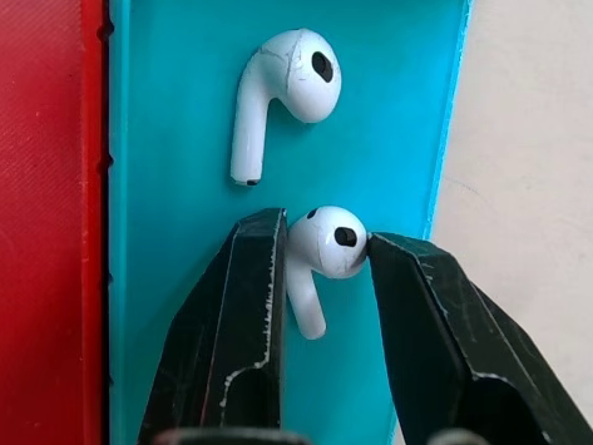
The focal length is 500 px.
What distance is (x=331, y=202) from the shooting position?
110 millimetres

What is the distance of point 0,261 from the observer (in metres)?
0.090

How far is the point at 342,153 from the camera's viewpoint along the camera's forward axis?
107 millimetres

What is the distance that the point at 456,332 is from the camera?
6.6 cm

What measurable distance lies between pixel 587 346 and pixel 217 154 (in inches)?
5.55

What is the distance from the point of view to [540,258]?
143mm

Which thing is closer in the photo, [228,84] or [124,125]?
[124,125]

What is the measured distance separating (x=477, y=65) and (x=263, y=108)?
57 millimetres

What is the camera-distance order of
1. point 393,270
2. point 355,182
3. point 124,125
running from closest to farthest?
1. point 124,125
2. point 393,270
3. point 355,182

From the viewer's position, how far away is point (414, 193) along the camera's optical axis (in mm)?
118

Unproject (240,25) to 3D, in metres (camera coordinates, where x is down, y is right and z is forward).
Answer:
(-0.036, -0.010, 0.090)

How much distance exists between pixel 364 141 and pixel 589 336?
11.2cm

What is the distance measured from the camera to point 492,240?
0.440ft

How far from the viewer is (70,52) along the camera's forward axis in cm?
8.2

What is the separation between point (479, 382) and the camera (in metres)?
0.061

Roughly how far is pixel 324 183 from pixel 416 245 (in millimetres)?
28

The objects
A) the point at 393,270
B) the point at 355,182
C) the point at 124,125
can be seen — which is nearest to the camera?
the point at 124,125

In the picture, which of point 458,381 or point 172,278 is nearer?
point 458,381

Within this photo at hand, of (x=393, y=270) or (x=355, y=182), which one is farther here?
(x=355, y=182)

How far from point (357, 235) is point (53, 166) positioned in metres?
0.058

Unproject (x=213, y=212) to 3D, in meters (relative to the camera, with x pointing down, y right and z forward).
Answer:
(-0.002, -0.016, 0.098)

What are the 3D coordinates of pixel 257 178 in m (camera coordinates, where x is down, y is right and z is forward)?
(-0.009, -0.007, 0.095)

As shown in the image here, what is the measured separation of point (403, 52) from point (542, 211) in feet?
0.215
